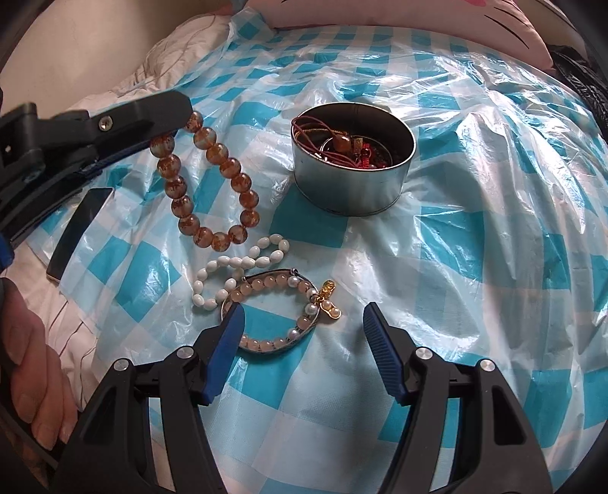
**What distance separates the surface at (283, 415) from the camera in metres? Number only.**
0.099

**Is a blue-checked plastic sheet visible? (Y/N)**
Y.

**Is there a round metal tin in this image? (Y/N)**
Y.

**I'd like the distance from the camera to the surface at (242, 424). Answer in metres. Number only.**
0.099

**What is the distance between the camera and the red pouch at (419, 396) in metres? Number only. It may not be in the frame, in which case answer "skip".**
skip

